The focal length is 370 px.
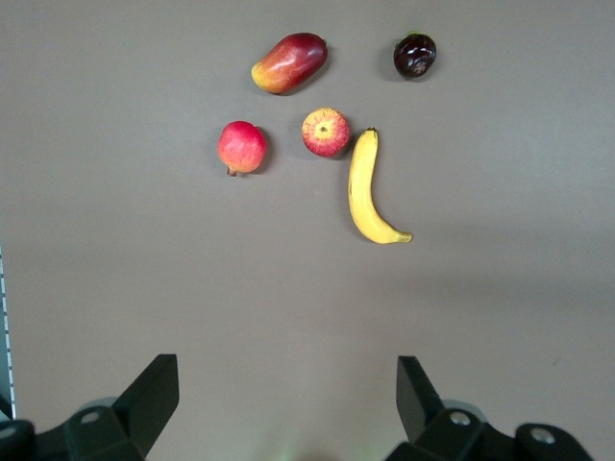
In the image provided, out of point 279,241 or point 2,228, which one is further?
point 2,228

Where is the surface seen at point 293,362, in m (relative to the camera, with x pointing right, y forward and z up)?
(-0.031, 0.687, -0.236)

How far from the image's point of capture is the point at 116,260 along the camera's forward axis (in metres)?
0.70

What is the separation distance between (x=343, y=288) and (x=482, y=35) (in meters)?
0.46

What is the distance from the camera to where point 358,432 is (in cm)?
69.4

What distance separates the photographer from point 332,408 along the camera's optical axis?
69.2 cm

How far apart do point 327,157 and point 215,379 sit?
1.532ft

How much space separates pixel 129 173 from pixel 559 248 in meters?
0.74

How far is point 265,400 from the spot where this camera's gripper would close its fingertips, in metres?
0.60

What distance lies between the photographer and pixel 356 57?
1.933ft

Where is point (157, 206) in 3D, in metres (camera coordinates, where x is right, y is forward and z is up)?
(-0.276, 0.669, 0.052)

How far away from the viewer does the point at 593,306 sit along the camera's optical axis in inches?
23.90

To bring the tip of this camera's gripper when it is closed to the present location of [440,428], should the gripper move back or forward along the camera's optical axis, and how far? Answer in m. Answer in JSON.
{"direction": "back", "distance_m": 0.064}

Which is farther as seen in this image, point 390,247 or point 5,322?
point 5,322

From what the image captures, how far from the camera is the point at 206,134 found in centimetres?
63.8

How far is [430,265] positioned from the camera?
2.061 ft

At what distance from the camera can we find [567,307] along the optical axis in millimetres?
612

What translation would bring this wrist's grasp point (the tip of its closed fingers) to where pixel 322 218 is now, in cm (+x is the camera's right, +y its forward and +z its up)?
(3.1, 47.4, 9.0)

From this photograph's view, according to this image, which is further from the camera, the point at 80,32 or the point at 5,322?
the point at 5,322

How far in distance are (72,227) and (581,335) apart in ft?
3.03

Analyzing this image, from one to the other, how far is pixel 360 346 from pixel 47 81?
731mm

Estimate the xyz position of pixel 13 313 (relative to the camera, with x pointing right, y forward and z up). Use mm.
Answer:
(-596, 742, -159)

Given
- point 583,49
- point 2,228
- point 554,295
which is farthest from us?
point 2,228

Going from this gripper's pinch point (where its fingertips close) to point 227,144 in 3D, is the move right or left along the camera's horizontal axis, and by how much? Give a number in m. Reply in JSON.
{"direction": "left", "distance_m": 0.116}

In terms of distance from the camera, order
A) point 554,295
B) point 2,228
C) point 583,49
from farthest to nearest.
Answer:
point 2,228 → point 554,295 → point 583,49

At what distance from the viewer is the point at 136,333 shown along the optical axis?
0.72 m

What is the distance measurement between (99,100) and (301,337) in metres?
0.55
